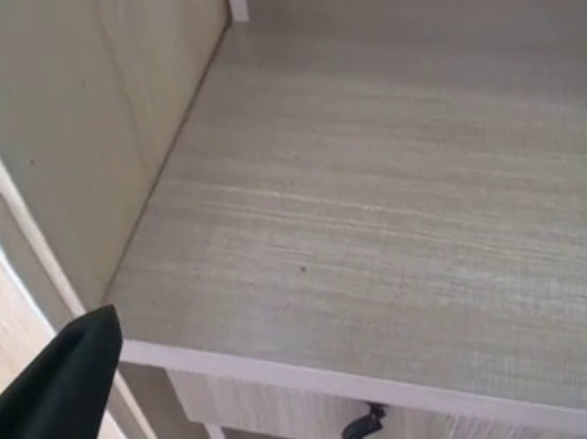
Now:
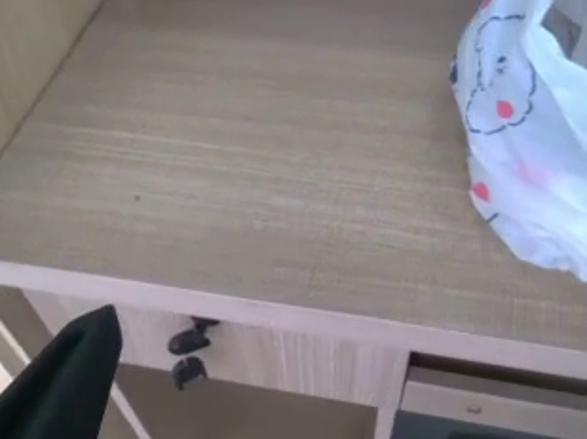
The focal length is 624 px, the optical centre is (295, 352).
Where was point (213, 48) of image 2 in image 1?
[352, 92]
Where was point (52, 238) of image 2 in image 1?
[216, 317]
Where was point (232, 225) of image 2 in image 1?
[415, 301]
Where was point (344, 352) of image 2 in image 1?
[525, 436]
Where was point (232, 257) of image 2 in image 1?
[423, 340]
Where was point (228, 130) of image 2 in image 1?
[388, 188]
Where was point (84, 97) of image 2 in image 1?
[221, 150]
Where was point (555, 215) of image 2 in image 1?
out of view
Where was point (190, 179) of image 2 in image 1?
[358, 246]
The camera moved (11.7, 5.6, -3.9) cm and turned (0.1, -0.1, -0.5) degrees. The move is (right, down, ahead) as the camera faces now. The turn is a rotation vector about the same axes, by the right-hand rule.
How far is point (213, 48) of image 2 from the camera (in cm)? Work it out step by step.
In image 1: (352, 92)
Lens distortion: small
Corrected for the turn = (352, 92) rotated by (-0.1, 0.1, 0.5) degrees = (355, 94)
Disparity in x = 355 − 213 = 142 px
Pixels from centre = 355 − 295 = 60 px
Depth = (focal length × move right − pixels from centre × move ahead) / disparity = (624 × 11.7 − 60 × (-3.9)) / 142 = (7300.8 − (-234)) / 142 = 7534.8 / 142 = 53.1 cm
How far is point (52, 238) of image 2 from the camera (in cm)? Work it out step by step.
In image 1: (216, 317)
Lens distortion: small
Corrected for the turn = (216, 317) rotated by (-0.1, 0.1, 0.5) degrees = (217, 317)
Disparity in x = 217 − 52 = 165 px
Pixels from centre = 217 − 295 = -78 px
Depth = (focal length × move right − pixels from centre × move ahead) / disparity = (624 × 11.7 − (-78) × (-3.9)) / 165 = (7300.8 − 304.2) / 165 = 6996.6 / 165 = 42.4 cm
